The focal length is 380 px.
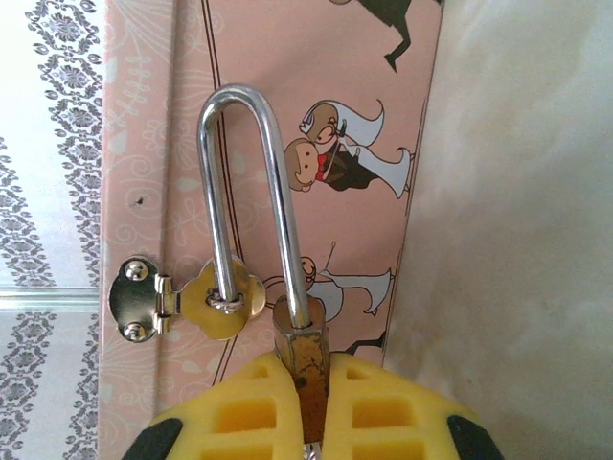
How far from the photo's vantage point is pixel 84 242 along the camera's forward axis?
0.703m

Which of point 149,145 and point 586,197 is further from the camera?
point 149,145

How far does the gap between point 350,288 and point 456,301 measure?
0.035 meters

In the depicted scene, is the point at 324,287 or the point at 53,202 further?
the point at 53,202

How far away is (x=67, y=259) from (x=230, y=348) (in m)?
0.758

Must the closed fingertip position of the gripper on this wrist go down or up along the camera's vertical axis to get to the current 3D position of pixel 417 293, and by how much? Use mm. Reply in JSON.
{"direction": "up", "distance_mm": 17}

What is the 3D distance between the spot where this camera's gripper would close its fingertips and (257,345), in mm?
28

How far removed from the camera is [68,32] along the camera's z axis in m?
0.422

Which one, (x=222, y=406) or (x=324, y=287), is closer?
(x=222, y=406)

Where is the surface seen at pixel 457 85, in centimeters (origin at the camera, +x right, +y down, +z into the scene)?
(4.1, -4.0, 10.1)

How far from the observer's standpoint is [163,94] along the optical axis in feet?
0.312

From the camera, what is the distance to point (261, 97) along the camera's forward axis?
0.083 m

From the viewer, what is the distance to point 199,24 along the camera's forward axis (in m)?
0.094

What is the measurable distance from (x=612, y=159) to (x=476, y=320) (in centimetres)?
4.4

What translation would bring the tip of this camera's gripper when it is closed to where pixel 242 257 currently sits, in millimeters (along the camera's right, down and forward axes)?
(-19, -29, 16)

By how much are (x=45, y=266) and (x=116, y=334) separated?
30.80 inches

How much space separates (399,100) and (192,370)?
0.102 meters

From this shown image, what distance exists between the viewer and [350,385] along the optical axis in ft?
0.244

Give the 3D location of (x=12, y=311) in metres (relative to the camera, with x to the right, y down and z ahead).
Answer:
(-0.603, 0.160, 0.765)

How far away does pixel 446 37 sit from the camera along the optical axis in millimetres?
106

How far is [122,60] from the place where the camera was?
0.091 metres

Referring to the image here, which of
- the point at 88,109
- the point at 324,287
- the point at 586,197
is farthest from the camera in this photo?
the point at 88,109

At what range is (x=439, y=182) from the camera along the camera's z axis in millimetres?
106

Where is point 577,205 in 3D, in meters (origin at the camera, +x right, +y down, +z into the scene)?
(0.050, -0.005, 0.069)

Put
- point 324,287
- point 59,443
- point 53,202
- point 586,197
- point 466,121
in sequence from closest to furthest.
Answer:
1. point 586,197
2. point 466,121
3. point 324,287
4. point 53,202
5. point 59,443

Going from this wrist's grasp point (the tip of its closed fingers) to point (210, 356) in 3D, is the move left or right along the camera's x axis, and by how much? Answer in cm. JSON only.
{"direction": "left", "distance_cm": 3.0}

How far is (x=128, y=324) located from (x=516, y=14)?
0.403 ft
